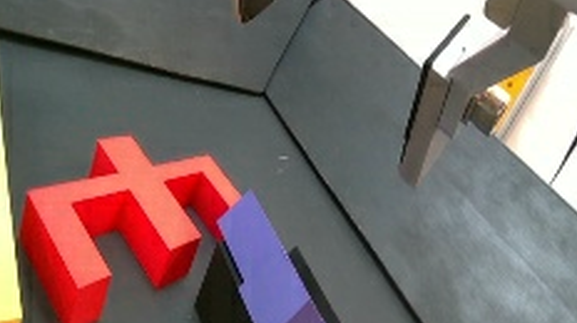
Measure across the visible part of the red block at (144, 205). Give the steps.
Actual span ~ 15.3 cm
Edges: (33, 263), (217, 169)
Span in the image = sqrt((217 - 33)**2 + (263 - 169)**2) = 207 px
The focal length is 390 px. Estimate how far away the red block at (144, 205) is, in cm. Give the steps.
Distance = focal length * actual span / span in the image = 390 * 15.3 / 207 = 28.8 cm
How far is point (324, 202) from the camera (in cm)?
49.2
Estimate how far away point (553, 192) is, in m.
0.440
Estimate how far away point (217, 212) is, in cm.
34.4
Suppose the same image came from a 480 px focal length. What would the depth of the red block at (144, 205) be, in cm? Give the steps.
Distance = focal length * actual span / span in the image = 480 * 15.3 / 207 = 35.5 cm
